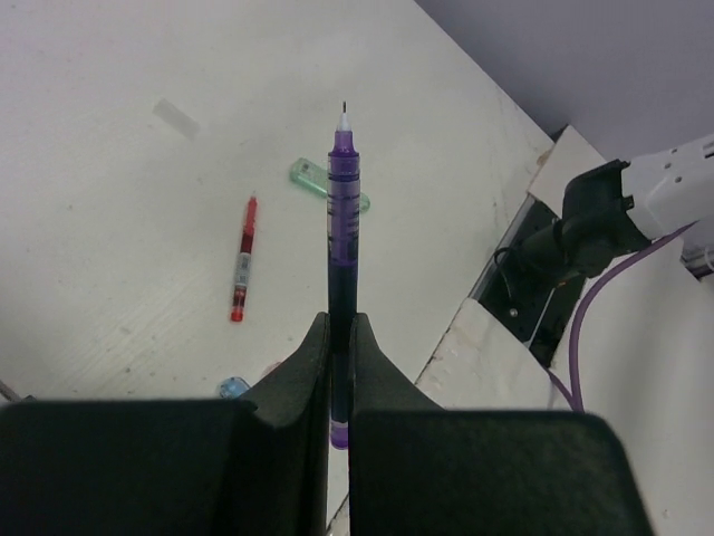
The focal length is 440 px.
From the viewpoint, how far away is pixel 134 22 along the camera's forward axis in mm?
414

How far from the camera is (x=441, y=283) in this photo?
1.513ft

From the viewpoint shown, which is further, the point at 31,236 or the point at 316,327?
the point at 31,236

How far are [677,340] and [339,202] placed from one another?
2.176 feet

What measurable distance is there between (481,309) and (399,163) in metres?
0.188

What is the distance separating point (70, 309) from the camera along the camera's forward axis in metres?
0.305

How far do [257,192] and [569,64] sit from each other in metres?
0.512

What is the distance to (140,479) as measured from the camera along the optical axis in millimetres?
30

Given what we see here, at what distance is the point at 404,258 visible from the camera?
1.481 feet

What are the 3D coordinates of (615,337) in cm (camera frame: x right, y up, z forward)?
(31.7, -8.4, 54.4)

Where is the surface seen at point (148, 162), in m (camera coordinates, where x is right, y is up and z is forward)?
(-0.184, 0.093, 0.370)

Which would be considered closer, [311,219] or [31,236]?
[31,236]

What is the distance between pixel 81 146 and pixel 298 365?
1.146 ft

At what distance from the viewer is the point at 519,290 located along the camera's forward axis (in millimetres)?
493

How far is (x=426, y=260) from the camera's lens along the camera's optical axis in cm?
46.3

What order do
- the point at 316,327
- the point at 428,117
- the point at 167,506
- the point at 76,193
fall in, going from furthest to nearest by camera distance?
the point at 428,117 → the point at 76,193 → the point at 316,327 → the point at 167,506

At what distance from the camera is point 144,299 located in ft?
1.080

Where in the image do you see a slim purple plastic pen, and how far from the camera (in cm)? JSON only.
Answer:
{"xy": [343, 212], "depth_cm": 12.8}
